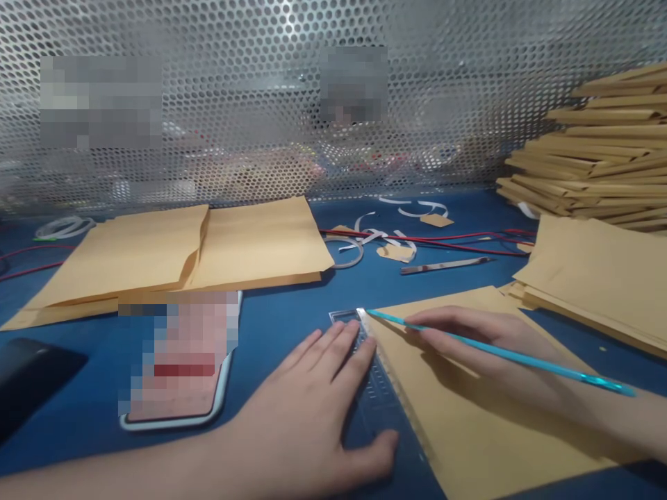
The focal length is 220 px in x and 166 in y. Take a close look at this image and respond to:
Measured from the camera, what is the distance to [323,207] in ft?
1.56

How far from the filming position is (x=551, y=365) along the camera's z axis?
0.17 metres

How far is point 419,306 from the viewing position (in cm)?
27.8

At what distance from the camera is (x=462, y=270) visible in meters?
0.33

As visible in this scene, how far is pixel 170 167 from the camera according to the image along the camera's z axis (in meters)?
0.52

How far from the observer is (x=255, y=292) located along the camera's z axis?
29.2 centimetres

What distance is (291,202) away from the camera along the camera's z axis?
0.46m

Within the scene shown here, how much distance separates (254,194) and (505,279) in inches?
18.95

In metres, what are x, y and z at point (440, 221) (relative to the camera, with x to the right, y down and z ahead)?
(0.188, -0.069, 0.427)

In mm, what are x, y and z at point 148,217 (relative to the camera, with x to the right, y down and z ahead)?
(-369, -85, 407)

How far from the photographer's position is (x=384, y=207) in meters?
0.47

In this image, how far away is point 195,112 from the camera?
0.50 meters

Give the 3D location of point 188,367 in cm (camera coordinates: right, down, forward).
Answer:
(-15.9, 17.0, 23.0)

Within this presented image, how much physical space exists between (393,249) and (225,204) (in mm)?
375

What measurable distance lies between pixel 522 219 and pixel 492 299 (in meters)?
0.24
